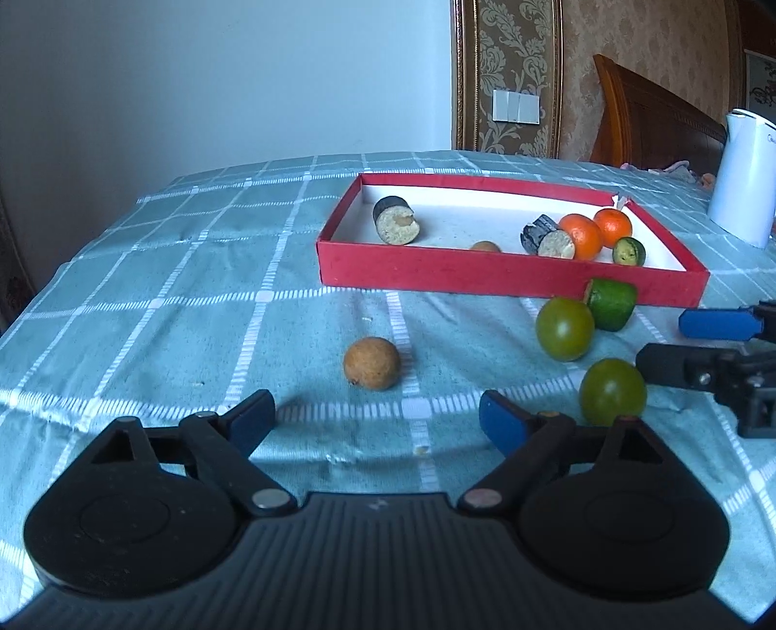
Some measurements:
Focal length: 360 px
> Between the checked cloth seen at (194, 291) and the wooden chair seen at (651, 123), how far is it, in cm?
Going straight from the wooden chair seen at (651, 123) to the checked cloth seen at (194, 291) covers 162.6 cm.
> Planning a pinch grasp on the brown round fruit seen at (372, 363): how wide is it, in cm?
Width-wise, the brown round fruit seen at (372, 363) comes in at 2.7 cm.
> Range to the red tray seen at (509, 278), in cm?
The red tray seen at (509, 278) is at a depth of 22.6 cm.
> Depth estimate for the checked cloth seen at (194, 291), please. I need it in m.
The z-distance from the camera to the checked cloth seen at (194, 291) is 0.255 m.
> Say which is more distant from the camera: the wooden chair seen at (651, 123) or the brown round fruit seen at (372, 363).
Comparing the brown round fruit seen at (372, 363) and the wooden chair seen at (651, 123), the more distant object is the wooden chair.
